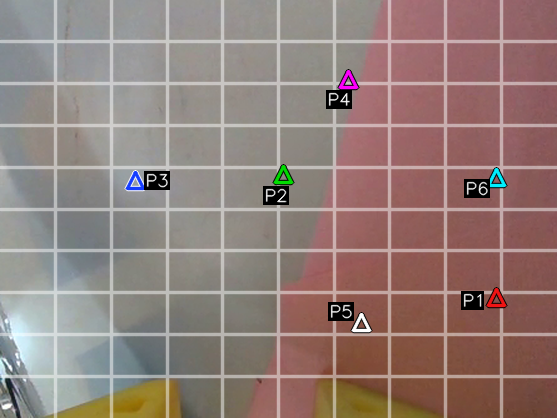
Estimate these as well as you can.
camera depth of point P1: 2.5 inches
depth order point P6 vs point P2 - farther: point P2
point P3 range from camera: 4.8 inches
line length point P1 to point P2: 1.5 inches
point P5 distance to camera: 3.2 inches
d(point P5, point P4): 1.5 inches
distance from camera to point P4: 2.6 inches
